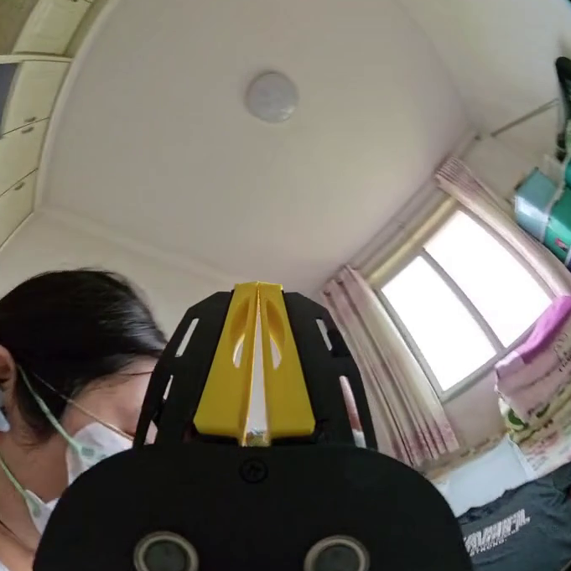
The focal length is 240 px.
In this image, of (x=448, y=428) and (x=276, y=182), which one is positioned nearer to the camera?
(x=448, y=428)

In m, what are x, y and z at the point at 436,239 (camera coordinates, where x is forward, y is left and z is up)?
(2.869, -2.063, 0.622)

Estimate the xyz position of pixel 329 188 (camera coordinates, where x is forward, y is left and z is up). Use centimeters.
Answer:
(263.8, -53.7, 112.9)

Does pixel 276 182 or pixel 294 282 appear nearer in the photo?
pixel 276 182

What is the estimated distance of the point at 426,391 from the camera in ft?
6.59

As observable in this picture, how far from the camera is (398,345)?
7.967 ft

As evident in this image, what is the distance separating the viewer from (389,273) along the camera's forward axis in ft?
10.57

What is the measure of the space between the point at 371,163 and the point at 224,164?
1702 mm

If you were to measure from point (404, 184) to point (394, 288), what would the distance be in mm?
1393

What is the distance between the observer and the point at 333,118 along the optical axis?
2126 millimetres

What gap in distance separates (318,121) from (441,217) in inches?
80.92

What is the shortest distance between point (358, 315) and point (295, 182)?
1.78m

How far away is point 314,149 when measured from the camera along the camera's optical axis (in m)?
2.31

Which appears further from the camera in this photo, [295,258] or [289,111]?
[295,258]

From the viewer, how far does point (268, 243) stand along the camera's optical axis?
9.601 ft

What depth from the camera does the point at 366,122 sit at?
221.4 centimetres

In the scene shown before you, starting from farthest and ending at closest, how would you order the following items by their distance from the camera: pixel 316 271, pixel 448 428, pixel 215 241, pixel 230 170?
pixel 316 271 > pixel 215 241 > pixel 230 170 > pixel 448 428

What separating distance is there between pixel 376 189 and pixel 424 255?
108.6cm

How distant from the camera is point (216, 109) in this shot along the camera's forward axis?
1.83m

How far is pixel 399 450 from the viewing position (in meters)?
1.93

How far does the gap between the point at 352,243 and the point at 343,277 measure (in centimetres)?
50.4

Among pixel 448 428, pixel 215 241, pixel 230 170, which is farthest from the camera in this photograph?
pixel 215 241

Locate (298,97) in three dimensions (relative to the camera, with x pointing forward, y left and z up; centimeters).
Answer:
(192.1, -18.6, 183.6)
